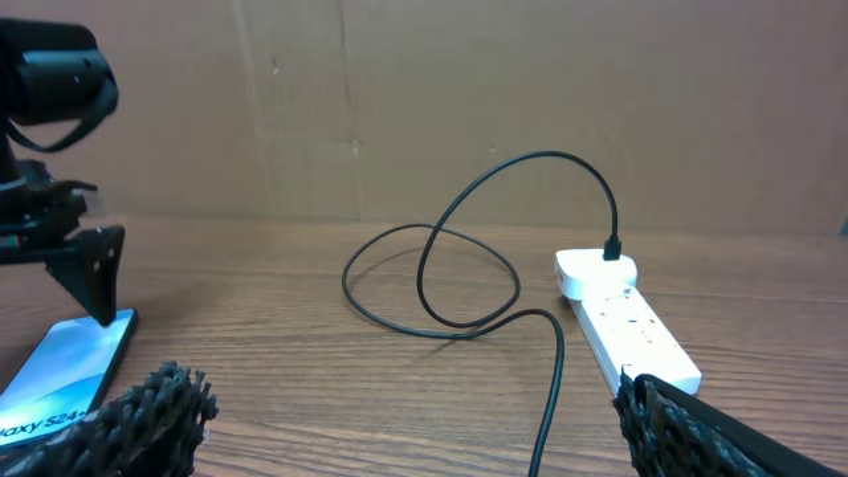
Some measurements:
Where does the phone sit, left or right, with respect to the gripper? left
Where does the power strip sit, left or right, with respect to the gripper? right
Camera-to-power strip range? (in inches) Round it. 14
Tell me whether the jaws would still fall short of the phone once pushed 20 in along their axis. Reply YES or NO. NO.
